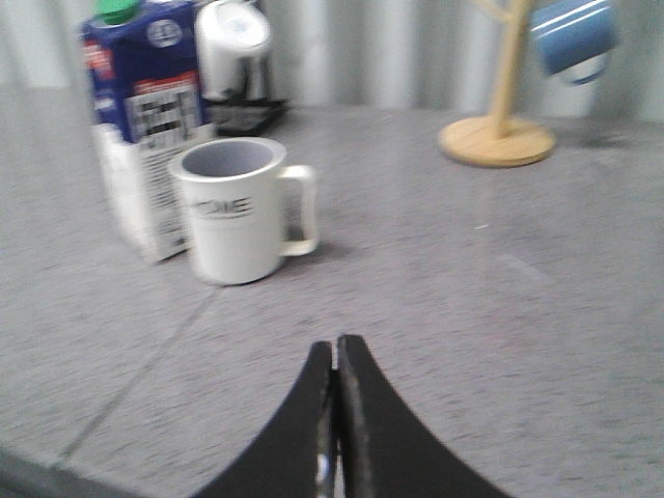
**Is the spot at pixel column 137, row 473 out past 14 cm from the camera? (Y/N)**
Y

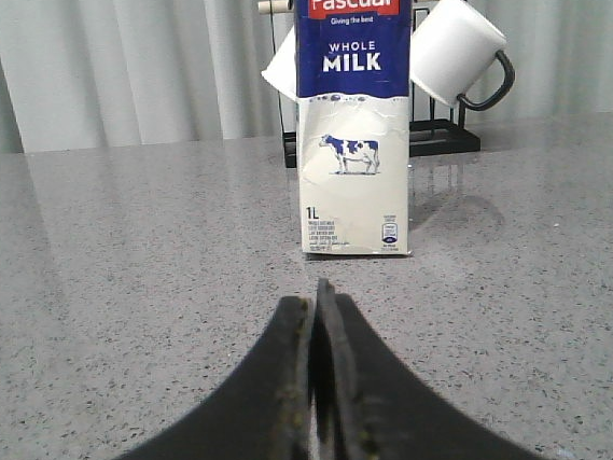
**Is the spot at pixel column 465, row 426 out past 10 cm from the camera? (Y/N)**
N

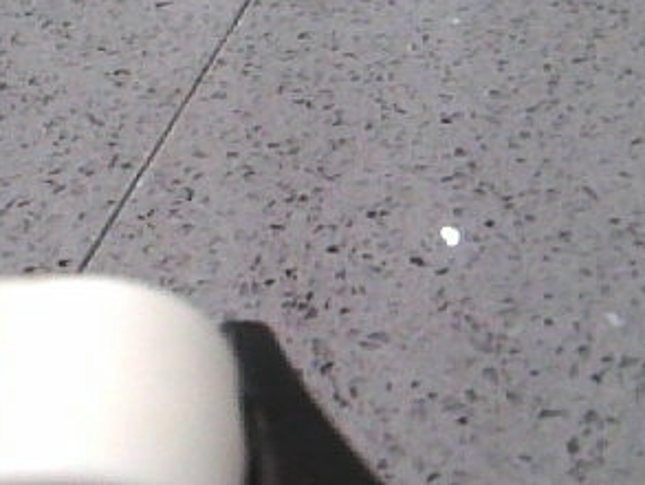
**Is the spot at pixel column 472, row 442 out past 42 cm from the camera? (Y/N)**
N

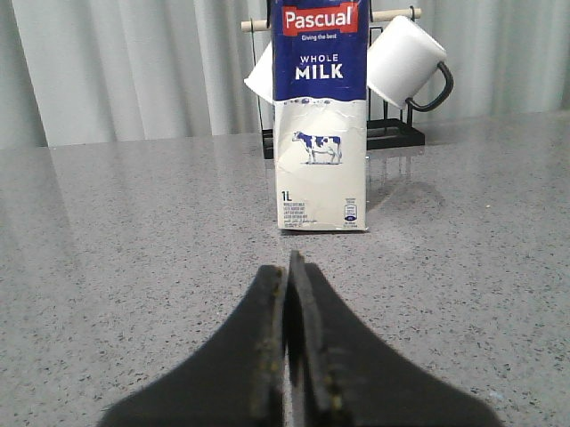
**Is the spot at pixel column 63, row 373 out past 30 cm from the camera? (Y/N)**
N

